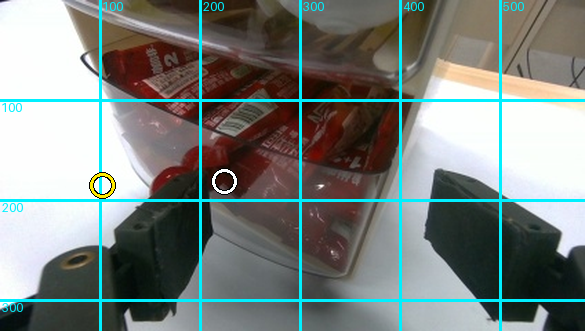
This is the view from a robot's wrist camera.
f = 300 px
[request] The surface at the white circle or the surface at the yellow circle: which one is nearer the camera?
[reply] surface at the white circle
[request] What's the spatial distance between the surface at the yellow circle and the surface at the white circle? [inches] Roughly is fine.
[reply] 5
